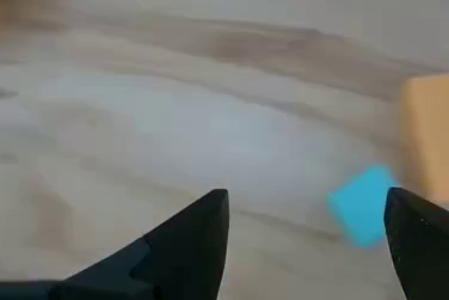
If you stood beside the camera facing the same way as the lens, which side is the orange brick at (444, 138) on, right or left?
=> Right
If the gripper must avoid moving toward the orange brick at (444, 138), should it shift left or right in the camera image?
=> Left
